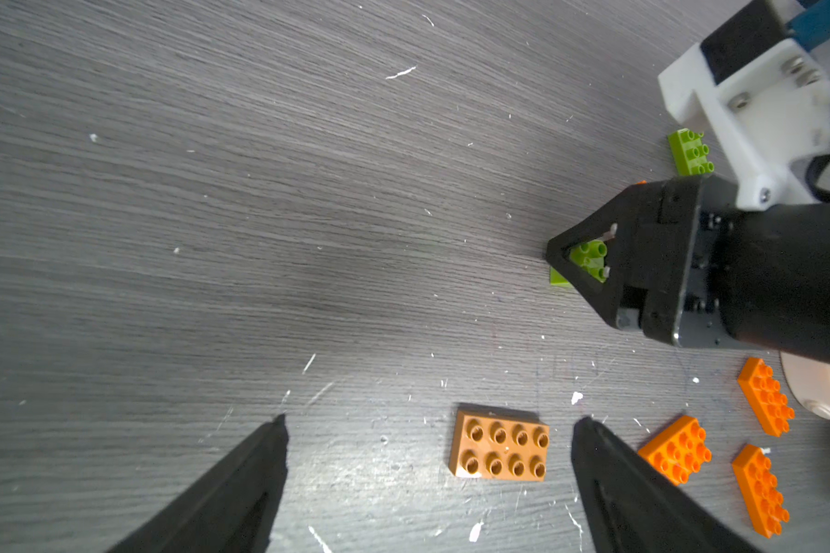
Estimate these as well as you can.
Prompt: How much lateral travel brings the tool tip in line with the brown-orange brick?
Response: right by 4.7 centimetres

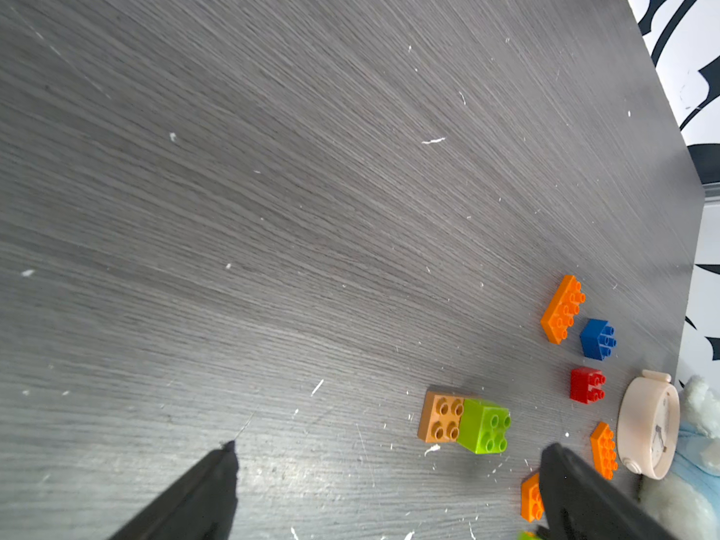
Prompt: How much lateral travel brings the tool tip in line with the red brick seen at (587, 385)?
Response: right by 22.4 centimetres

